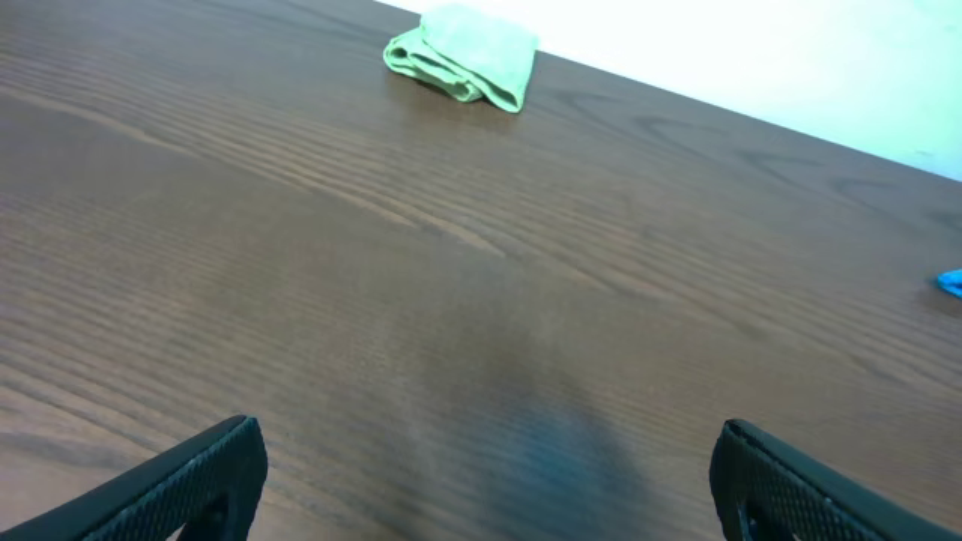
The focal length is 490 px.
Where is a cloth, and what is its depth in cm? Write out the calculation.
Position in the image: (466, 51)
Edge pixels: (407, 33), (530, 78)
Size in the image = sqrt((530 - 407)**2 + (78 - 33)**2) = 131 px
Actual size ~ 12.0 cm
Depth = focal length * actual size / size in the image = 490 * 12.0 / 131 = 44.9 cm
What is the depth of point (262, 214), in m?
0.306
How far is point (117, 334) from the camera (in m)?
0.233
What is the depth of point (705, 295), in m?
0.335
